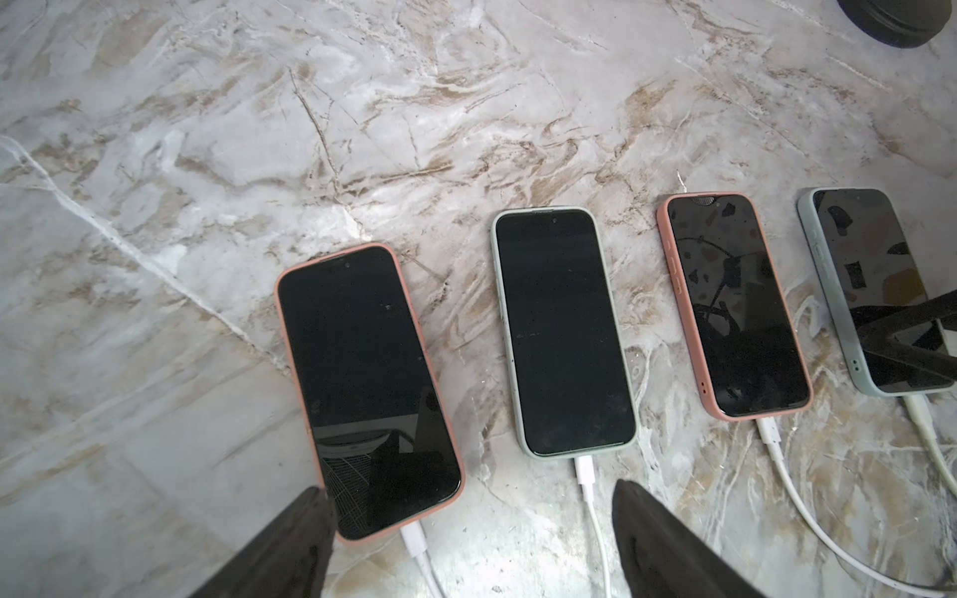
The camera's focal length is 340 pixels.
Horizontally, the pink-cased phone at [666, 231] is offset from the gripper to the right.
Counting only the direction the gripper points, the pink-cased phone at [666, 231] is ahead of the jaw tips by 173 millimetres.
In the wrist view, the vertical jog that puts the tool tip in line with the pink-cased phone at [666, 231] is 26 millimetres up.
